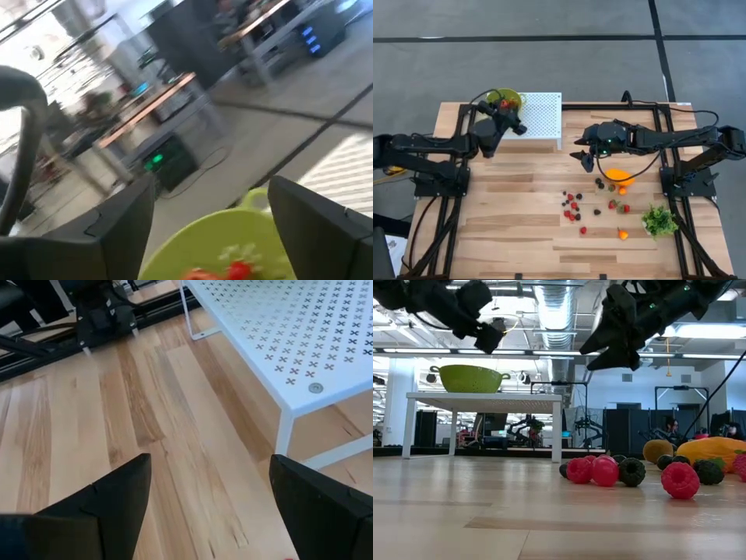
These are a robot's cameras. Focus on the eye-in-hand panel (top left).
**how far left or right do the fingers have to go to be in line with the green bowl at pixel [200, 242]
Reply in plain English.**
Should be 5 mm to the left.

**How much approach distance remains between the fingertips and the green bowl at pixel [200, 242]? Reply in plain English.**
About 84 mm, forward only.

**by how far is the green bowl at pixel [200, 242] above or below the gripper axis in the wrist cam image
Reply in plain English.**
104 mm down in the wrist view.

